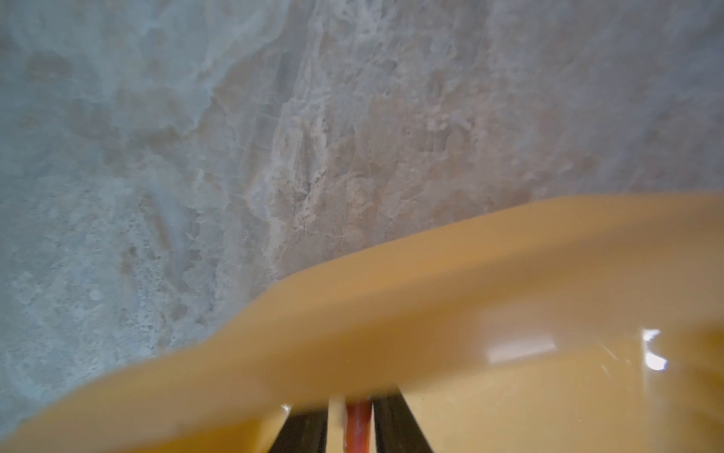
the spot at (587, 43) depth estimate ... 0.062 metres.
estimated depth of the spot at (330, 154) ... 0.074 metres.
closer to viewer the spot at (102, 330) vs the spot at (363, 31) ... The spot at (363, 31).
the spot at (240, 191) depth estimate ... 0.079 metres.
the spot at (282, 75) distance from viewpoint ... 0.070 metres.
measured distance the spot at (363, 31) to the spot at (55, 30) ... 0.086 metres.
distance between the spot at (282, 75) and the spot at (240, 191) ... 0.034 metres.
camera-to-spot at (55, 30) distance ... 0.071 metres.
